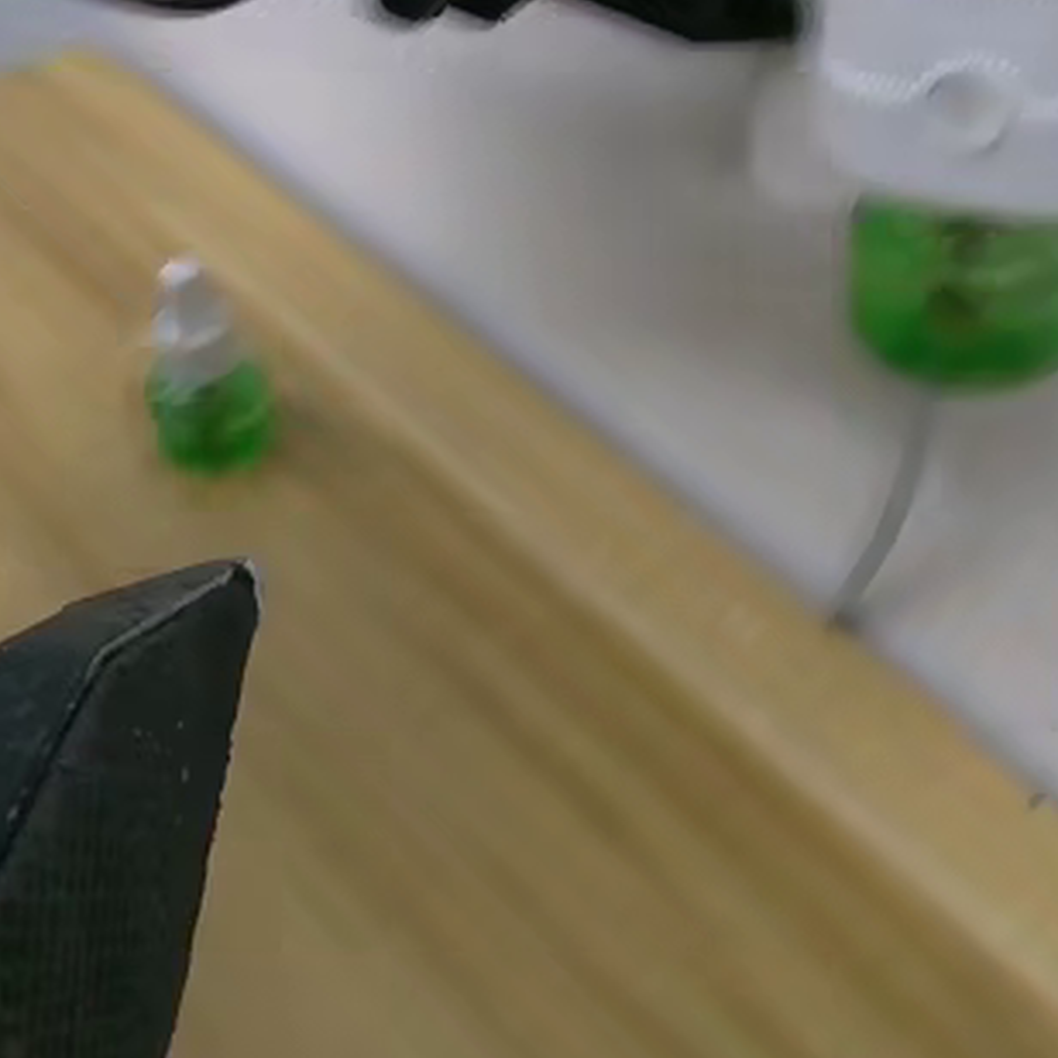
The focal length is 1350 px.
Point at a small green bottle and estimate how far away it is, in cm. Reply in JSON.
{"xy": [211, 403], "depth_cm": 48.0}
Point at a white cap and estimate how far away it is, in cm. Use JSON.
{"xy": [194, 338], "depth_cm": 46.7}
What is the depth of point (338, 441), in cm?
50.0
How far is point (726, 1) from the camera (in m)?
0.288
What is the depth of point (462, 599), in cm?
45.0
